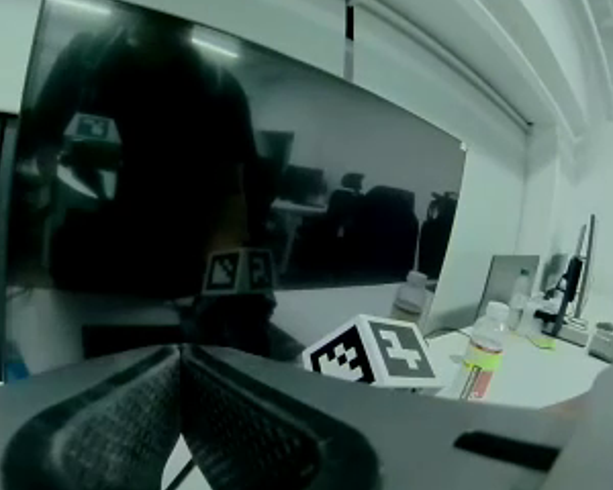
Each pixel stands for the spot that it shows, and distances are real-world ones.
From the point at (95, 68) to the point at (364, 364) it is 0.300m.
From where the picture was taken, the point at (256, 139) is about 0.278m away.
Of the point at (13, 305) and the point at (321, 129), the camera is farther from the point at (321, 129).
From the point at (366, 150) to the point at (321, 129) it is 0.078m.
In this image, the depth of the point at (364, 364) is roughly 0.237m.
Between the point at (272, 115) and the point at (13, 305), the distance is 0.291m.
